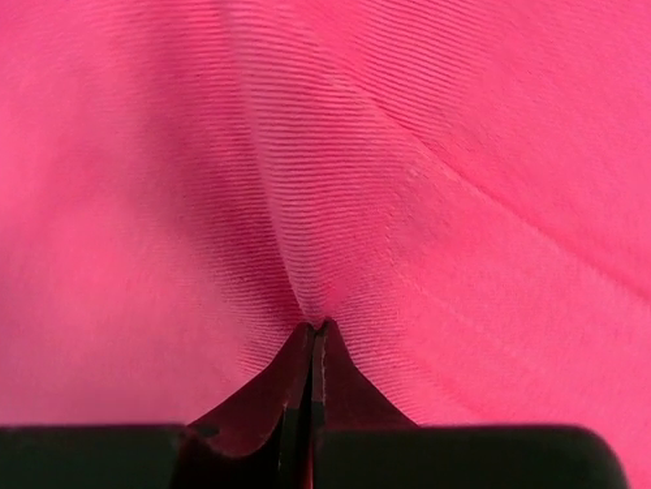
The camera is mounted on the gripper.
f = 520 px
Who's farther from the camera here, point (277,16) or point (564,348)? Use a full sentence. Of point (277,16) and point (564,348), the camera is farther from point (564,348).
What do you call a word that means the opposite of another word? An antonym
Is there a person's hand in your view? No, there is no hand in view.
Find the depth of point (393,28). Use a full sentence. The estimated depth of point (393,28) from the camera is 128 mm.
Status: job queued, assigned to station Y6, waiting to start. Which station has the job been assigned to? Station Y6
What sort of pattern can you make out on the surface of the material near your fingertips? Fine parallel ribbed lines
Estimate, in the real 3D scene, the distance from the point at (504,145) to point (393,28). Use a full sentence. The vector from the point at (504,145) to point (393,28) has a length of 40 mm.
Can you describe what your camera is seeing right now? My dark gripper's fingertips are together against a creased piece of bright pink fabric that fills the view.
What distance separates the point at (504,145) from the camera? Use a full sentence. The z-distance from the camera to the point at (504,145) is 132 mm.
